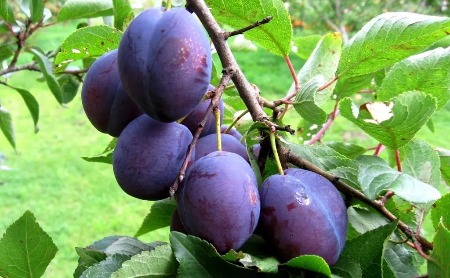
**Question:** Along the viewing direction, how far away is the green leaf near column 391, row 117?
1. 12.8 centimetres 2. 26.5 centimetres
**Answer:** 2.

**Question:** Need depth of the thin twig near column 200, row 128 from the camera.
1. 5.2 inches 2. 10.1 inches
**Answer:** 2.

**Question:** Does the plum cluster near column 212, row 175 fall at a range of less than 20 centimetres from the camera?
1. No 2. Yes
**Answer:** 1.

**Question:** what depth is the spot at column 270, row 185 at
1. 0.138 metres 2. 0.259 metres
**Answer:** 2.

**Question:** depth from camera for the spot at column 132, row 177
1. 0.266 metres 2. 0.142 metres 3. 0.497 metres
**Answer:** 1.

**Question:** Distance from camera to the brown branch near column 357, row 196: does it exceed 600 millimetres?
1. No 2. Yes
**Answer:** 1.

